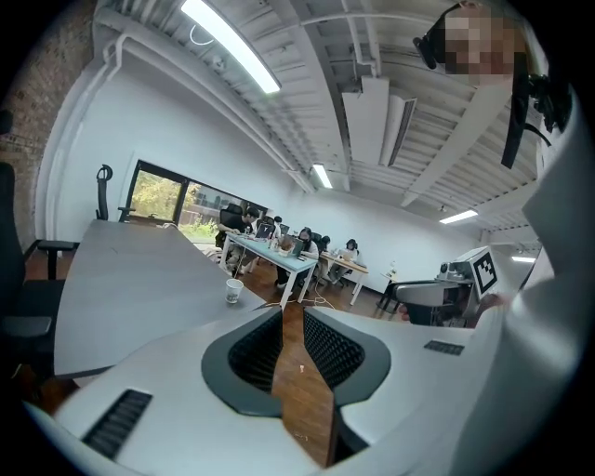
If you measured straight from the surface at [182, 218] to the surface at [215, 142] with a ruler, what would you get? 5.1 feet
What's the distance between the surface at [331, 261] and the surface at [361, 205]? 7.4 feet
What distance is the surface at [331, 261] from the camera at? 11.2 feet
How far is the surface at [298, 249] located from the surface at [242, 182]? 7.5 feet
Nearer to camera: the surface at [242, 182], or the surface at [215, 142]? The surface at [215, 142]
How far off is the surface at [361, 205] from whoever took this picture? 14.1 feet
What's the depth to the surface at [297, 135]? 8.9 feet
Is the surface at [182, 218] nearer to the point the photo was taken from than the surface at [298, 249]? No
